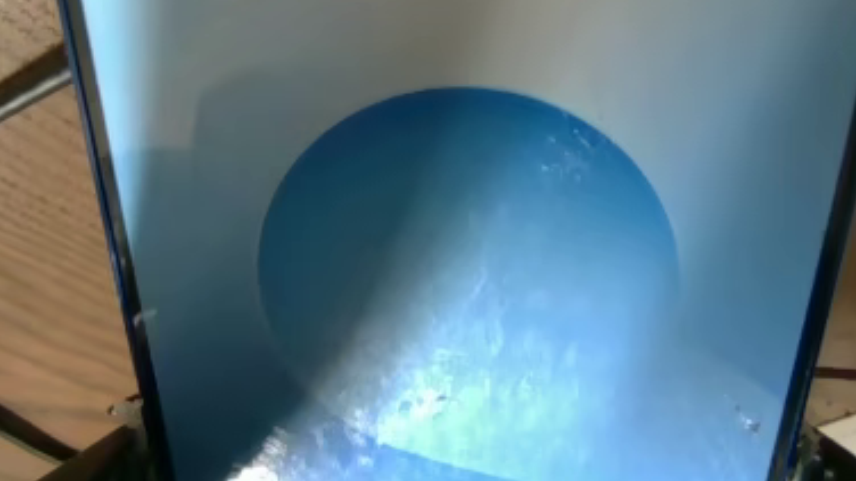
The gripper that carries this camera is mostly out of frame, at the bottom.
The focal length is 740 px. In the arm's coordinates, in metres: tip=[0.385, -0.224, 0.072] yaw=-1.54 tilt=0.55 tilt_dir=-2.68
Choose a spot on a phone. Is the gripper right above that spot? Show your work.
Phone: pixel (481, 28)
Going straight down, the gripper lands at: (467, 465)
Gap right in the picture ≈ 0.006 m
Gap up in the picture ≈ 0.053 m
Picture right, in the arm's axes = (cos(yaw), sin(yaw)) = (cos(-1.54), sin(-1.54)) = (0.031, -1.000)
Picture up, in the arm's axes = (-sin(yaw), cos(yaw)) = (1.000, 0.031)
Move = gap right * picture right + gap up * picture up = 0.006 * (0.031, -1.000) + 0.053 * (1.000, 0.031) = (0.053, -0.004) m
Target = tip + move = (0.385, -0.224) + (0.053, -0.004) = (0.438, -0.228) m
Distance to move = sqrt(0.053^2 + (-0.004)^2) = 0.053 m
Lined up (within 0.02 m)? 0.053 >= 0.02, so no
